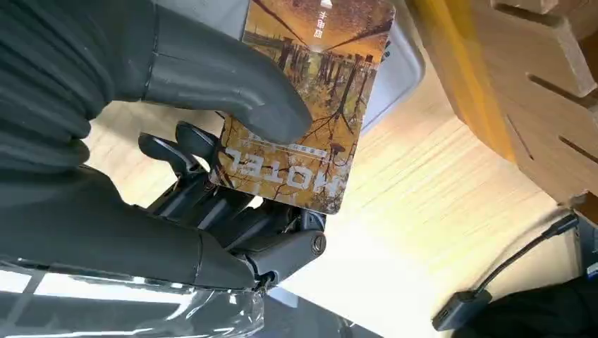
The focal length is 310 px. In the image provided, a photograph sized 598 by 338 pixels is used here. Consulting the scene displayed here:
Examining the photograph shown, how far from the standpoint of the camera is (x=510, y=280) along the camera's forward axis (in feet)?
1.294

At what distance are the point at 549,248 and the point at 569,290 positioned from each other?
0.116 meters

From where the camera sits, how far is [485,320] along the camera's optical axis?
0.407 metres

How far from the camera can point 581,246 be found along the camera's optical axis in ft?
1.219

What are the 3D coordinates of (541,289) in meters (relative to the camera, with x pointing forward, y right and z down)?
(0.420, 0.337, 0.164)

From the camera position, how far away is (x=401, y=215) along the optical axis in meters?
0.286

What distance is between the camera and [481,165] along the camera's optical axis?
0.268 meters

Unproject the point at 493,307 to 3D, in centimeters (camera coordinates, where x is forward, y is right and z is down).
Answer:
(40.9, 26.4, 18.5)

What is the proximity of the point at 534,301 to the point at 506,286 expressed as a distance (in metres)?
0.045

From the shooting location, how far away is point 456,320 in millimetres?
400

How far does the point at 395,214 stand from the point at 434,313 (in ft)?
0.773

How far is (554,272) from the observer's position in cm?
40.6

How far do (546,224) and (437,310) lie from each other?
0.584ft

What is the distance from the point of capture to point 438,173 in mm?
264
